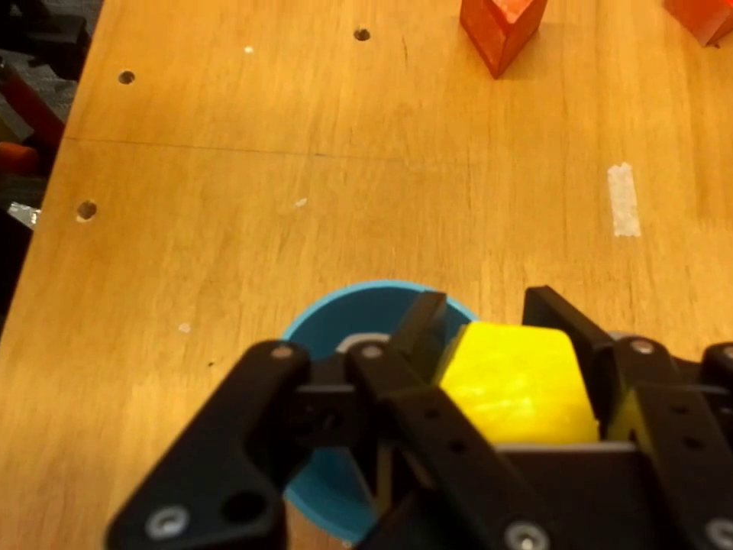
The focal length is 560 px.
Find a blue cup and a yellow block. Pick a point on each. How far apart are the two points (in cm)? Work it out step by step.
Blue cup: at (366, 308), depth ~ 18.9 cm
Yellow block: at (512, 383), depth ~ 12.8 cm
Offset in the image plane ~ 3.8 cm
Depth offset = 18.9 - 12.8 = 6.1 cm
Total distance = sqrt(offset in the image plane**2 + depth offset**2) = sqrt(3.8**2 + 6.1**2) = 7.2 cm
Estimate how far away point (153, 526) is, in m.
0.077
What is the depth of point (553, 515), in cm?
8.0
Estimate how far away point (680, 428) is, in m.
0.092
